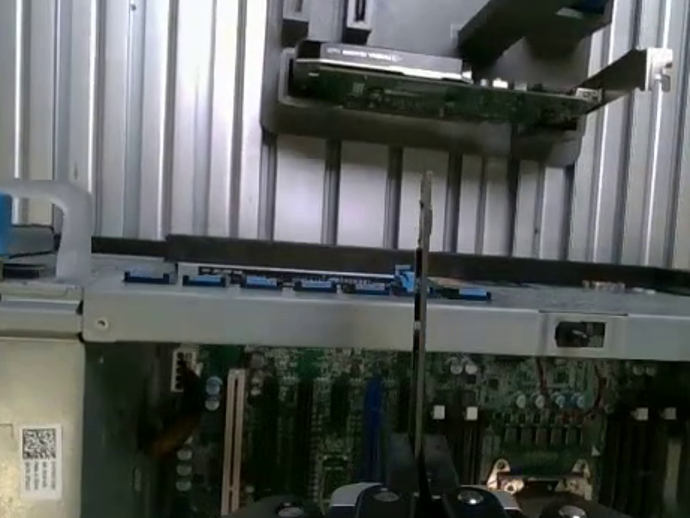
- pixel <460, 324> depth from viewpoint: 207 mm
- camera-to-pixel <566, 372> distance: 375 mm
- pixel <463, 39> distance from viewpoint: 361 mm
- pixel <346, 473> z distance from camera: 361 mm
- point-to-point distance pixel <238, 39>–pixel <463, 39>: 136 mm
